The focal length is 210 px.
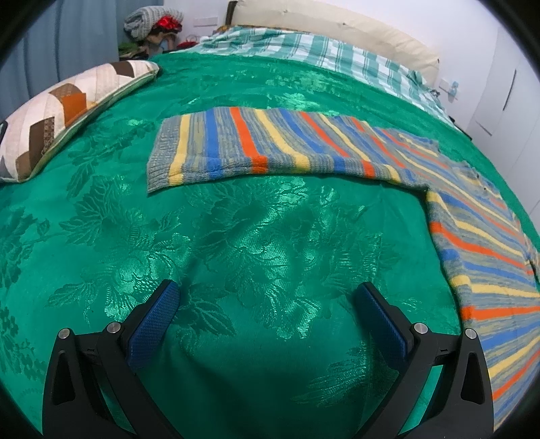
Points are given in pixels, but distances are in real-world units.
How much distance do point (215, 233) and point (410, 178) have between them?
171 mm

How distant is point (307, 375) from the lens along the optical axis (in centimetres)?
6.9

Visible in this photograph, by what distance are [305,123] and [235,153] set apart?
0.097 meters

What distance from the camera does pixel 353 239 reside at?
0.114m

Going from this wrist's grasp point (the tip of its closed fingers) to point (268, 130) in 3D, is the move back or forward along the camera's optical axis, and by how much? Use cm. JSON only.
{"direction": "forward", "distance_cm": 4.4}

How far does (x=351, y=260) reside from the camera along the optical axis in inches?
4.15

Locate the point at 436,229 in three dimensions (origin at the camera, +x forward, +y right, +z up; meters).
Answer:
(0.129, 0.139, -0.006)

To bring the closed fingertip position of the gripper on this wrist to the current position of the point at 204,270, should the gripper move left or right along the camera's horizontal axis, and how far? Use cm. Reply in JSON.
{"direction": "left", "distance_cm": 2.9}

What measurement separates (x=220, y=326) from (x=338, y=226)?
0.276ft

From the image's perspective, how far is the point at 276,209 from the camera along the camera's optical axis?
11.9cm

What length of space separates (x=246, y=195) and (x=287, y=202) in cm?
2.5

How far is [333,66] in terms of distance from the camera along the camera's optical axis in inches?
32.21

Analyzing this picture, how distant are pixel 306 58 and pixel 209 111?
3.327ft

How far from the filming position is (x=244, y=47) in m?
0.898

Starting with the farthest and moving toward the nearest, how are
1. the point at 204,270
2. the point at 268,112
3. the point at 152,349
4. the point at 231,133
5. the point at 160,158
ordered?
1. the point at 268,112
2. the point at 231,133
3. the point at 160,158
4. the point at 204,270
5. the point at 152,349

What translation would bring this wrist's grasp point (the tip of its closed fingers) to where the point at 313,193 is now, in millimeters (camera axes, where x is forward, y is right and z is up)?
(1, 30, 53)

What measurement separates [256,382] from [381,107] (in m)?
0.477

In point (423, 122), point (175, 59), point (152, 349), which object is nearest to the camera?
point (152, 349)

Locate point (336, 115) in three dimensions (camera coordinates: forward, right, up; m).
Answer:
(0.243, 0.094, 0.143)

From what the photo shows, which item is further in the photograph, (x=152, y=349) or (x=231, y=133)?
(x=231, y=133)

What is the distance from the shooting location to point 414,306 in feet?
0.295

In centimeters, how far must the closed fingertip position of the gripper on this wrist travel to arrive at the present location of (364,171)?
10.6

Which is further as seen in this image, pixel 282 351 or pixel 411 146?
pixel 411 146

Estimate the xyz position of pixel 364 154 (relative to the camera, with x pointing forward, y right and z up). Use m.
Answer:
(0.180, 0.095, 0.066)

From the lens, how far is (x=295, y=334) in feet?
0.268

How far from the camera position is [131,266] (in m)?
0.087

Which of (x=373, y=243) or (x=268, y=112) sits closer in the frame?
(x=373, y=243)
